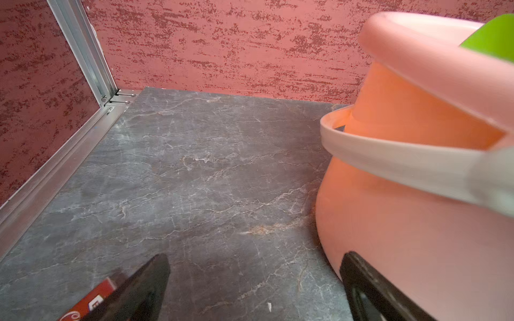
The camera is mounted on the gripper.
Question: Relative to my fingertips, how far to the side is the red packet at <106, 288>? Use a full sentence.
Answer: The off-center distance of the red packet at <106, 288> from the gripper centerline is 116 millimeters left.

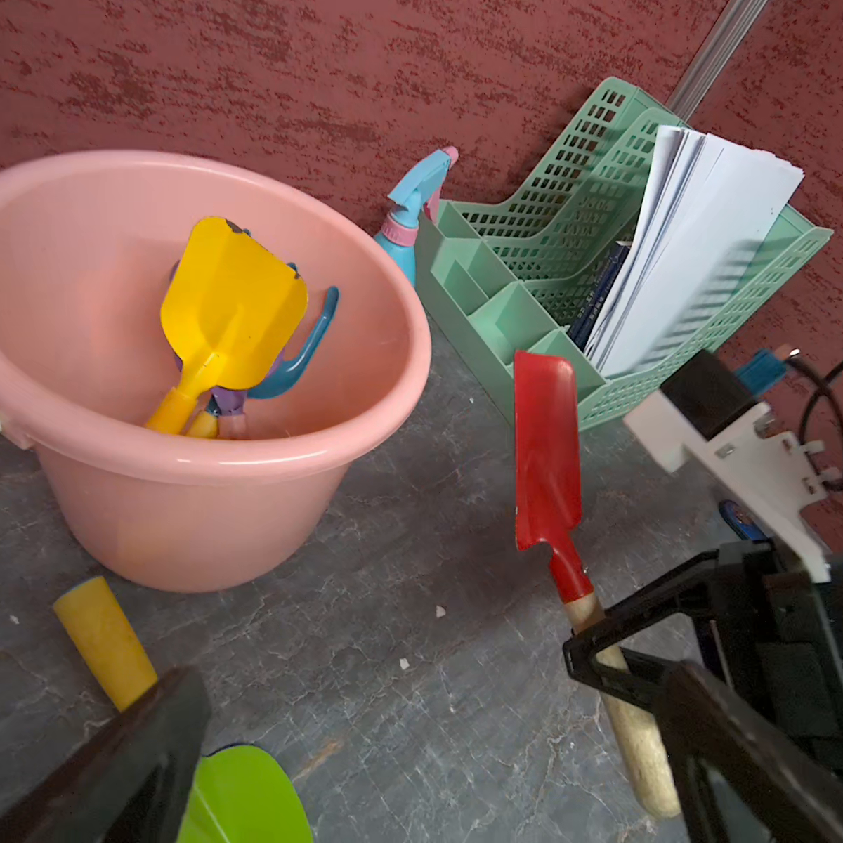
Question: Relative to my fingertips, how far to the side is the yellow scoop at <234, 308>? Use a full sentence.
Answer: The off-center distance of the yellow scoop at <234, 308> from the gripper centerline is 118 millimeters left.

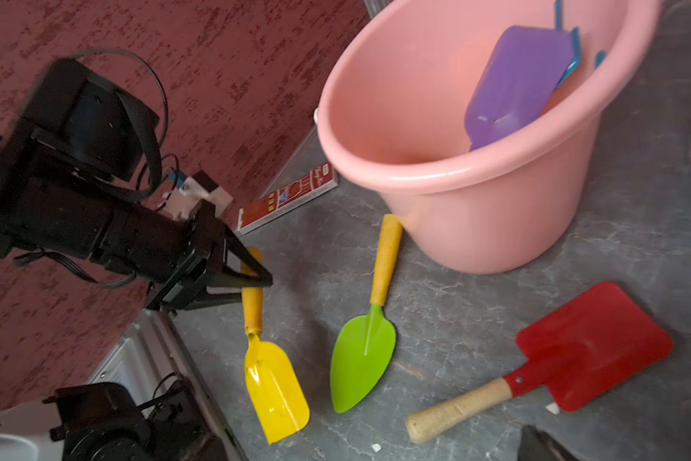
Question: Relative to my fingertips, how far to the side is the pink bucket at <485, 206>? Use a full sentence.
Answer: The off-center distance of the pink bucket at <485, 206> from the gripper centerline is 77 millimeters right.

